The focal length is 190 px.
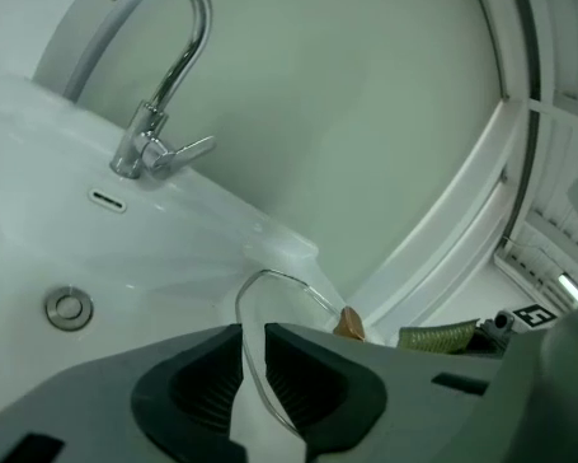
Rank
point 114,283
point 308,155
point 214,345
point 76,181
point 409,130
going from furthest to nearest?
point 409,130, point 308,155, point 114,283, point 76,181, point 214,345

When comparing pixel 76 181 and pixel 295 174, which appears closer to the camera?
pixel 76 181

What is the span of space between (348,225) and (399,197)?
32.9cm

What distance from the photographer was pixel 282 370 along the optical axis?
3.39 inches

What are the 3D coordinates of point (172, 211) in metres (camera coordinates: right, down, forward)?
(-0.174, -0.030, 0.253)

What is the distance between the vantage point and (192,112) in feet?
1.251

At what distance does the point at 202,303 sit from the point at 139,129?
30.9cm

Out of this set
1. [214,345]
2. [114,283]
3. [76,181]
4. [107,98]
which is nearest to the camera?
[214,345]

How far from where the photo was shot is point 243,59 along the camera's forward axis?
1.198ft

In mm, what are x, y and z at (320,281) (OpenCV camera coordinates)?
(85, 130, 500)

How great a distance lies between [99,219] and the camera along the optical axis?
183mm

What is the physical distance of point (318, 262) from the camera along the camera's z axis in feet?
3.013

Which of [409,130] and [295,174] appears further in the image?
[409,130]

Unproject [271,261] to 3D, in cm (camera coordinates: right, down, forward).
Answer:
(-3.8, 6.5, 41.6)

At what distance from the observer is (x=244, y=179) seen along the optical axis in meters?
0.539

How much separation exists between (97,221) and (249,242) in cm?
28.0

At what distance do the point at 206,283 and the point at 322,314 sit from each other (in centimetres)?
23.1

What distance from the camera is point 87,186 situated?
161mm

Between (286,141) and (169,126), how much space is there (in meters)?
0.321

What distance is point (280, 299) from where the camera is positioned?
308 mm

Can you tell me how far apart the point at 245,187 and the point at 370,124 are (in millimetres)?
490

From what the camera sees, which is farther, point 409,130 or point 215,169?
point 409,130

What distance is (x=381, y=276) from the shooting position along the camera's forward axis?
1.246 m
